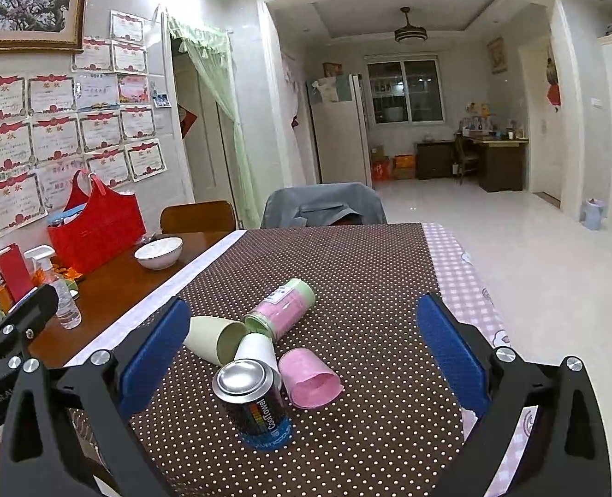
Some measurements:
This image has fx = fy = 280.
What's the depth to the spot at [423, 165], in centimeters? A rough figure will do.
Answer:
around 428 cm
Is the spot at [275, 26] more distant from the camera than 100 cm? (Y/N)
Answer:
Y
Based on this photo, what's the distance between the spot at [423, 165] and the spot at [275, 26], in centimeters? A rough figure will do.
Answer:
around 321 cm
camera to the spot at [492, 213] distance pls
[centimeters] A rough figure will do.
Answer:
around 260 cm
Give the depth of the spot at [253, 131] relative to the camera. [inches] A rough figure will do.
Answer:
around 94 in
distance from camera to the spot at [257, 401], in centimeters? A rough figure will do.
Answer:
around 24 cm
